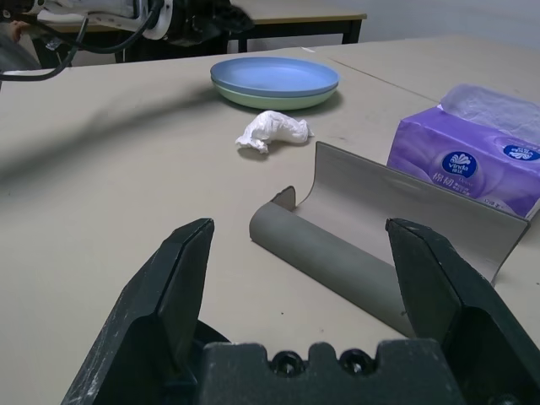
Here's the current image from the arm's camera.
Question: So is the point at column 271, row 256 further from the camera than 320 mm, would you say?
Answer: Nope

Question: Verify: the pale green plate at column 279, row 99 has smaller depth from the camera than the point at column 394, row 246.
Answer: Nope

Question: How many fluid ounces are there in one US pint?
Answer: 16 fluid ounces

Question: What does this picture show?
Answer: It shows a robot gripper's view of a light-coloured table holding a curled grey sheet, stacked plates, a scrunched-up white item and a purple package.

Question: Kindly provide the distance between the pale green plate at column 279, row 99 and the point at column 262, row 103. I need it in mm.
Answer: 24

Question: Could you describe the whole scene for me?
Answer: A dark two-fingered gripper reaches over a pale tabletop toward a partly rolled grey sheet. Behind the sheet are a crumpled white tissue, a blue plate stacked on a green one, and a purple pack on the right. Part of another robotic device with black cables shows at the top left.

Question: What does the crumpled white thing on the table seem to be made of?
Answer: It looks like soft tissue paper.

Question: Which is further into the scene, the point at column 218, row 118 or the point at column 342, row 267?
Answer: point at column 218, row 118

